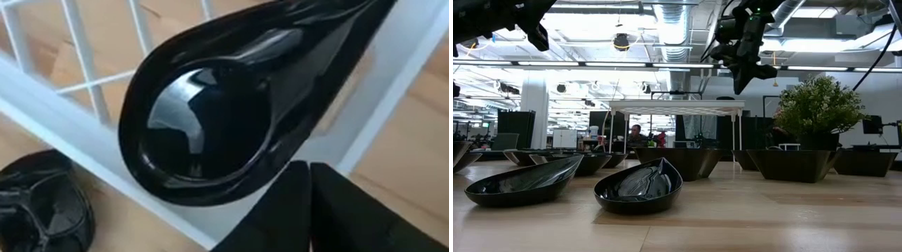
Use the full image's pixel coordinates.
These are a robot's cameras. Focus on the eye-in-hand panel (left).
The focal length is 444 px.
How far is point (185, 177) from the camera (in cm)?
12.3
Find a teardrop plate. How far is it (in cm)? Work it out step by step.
Position in the image: (239, 96)
Edges: (248, 9), (300, 146)
Span in the image = sqrt((300 - 248)^2 + (146 - 9)^2) = 147 px
True span: about 4.1 cm
Depth = focal length * true span / span in the image = 444 * 4.1 / 147 = 12.4 cm
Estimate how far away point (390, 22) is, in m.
0.14
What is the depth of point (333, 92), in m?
0.12
